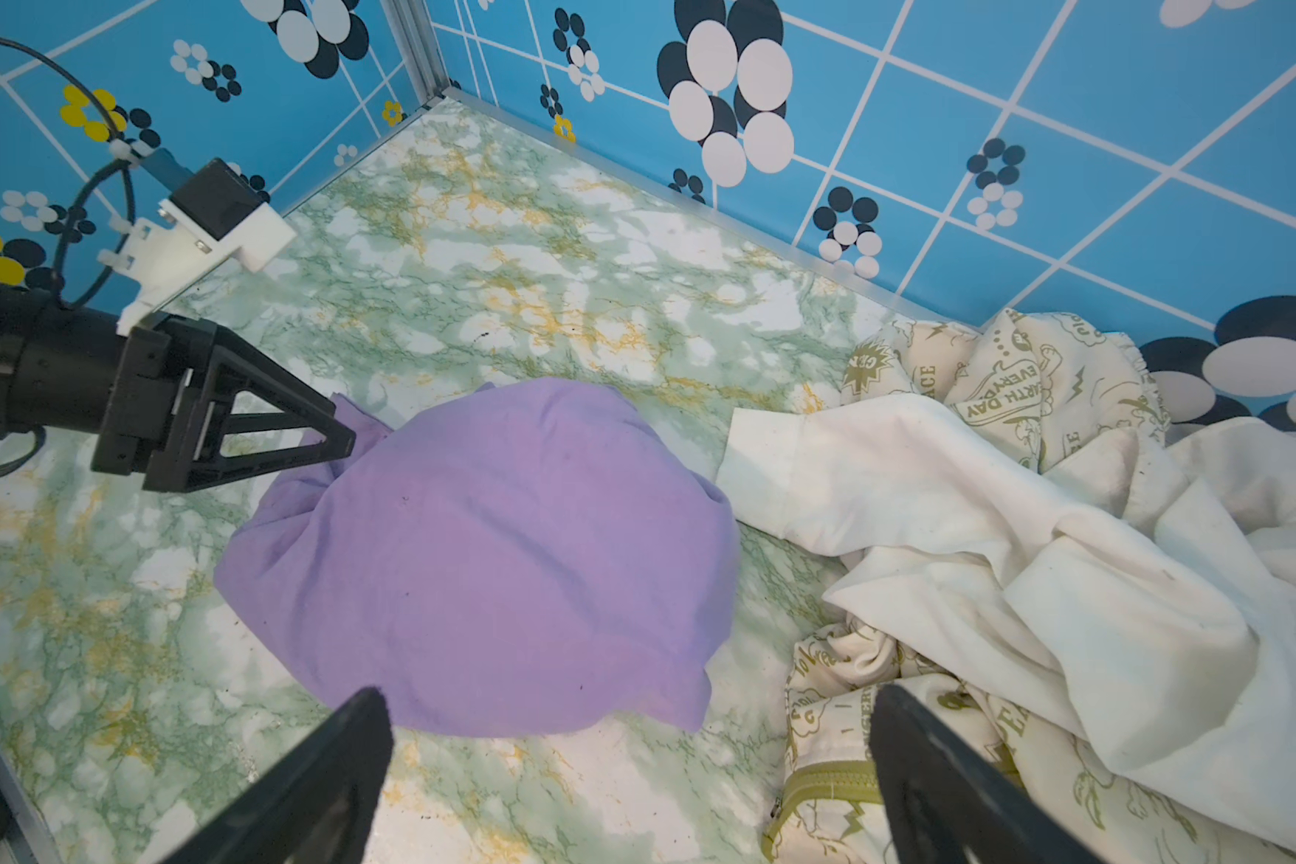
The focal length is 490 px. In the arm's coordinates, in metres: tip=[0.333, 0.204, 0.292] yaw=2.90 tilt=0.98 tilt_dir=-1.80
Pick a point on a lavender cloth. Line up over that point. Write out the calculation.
Lavender cloth: pixel (496, 567)
Spot straight below the gripper: (624, 723)
Offset right in the picture ≈ -0.081 m
Offset up in the picture ≈ 0.084 m
Picture right, in the arm's axes = (cos(yaw), sin(yaw)) = (cos(2.90), sin(2.90)) = (-0.971, 0.239)
Picture up, in the arm's axes = (-sin(yaw), cos(yaw)) = (-0.239, -0.971)
Move = offset right × picture right + offset up × picture up = -0.081 × (-0.971, 0.239) + 0.084 × (-0.239, -0.971) = (0.059, -0.101) m
New position = tip + move = (0.333, 0.204) + (0.059, -0.101) = (0.392, 0.103) m
Distance to move = √(0.059² + (-0.101)²) = 0.117 m
Already lined up (within 0.02 m)? 0.117 ≥ 0.02, so no
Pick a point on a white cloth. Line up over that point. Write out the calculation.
White cloth: pixel (1082, 585)
Spot straight below the gripper: (624, 723)
Offset right in the picture ≈ 0.234 m
Offset up in the picture ≈ 0.055 m
Picture right, in the arm's axes = (cos(yaw), sin(yaw)) = (cos(2.90), sin(2.90)) = (-0.971, 0.239)
Picture up, in the arm's axes = (-sin(yaw), cos(yaw)) = (-0.239, -0.971)
Move = offset right × picture right + offset up × picture up = 0.234 × (-0.971, 0.239) + 0.055 × (-0.239, -0.971) = (-0.240, 0.003) m
New position = tip + move = (0.333, 0.204) + (-0.240, 0.003) = (0.093, 0.207) m
Distance to move = √((-0.240)² + 0.003²) = 0.240 m
Already lined up (within 0.02 m)? 0.240 ≥ 0.02, so no
